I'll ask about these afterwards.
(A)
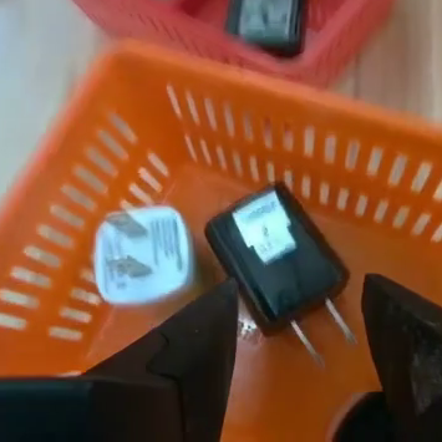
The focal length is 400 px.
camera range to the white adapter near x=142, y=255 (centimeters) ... 12.8
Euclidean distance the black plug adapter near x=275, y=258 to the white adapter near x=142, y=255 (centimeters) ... 4.2
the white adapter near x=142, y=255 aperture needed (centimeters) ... 3.2
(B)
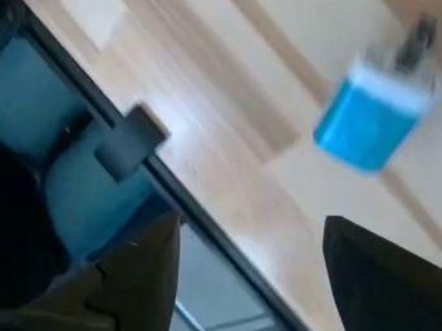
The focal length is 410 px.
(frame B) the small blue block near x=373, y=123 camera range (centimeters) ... 13.0
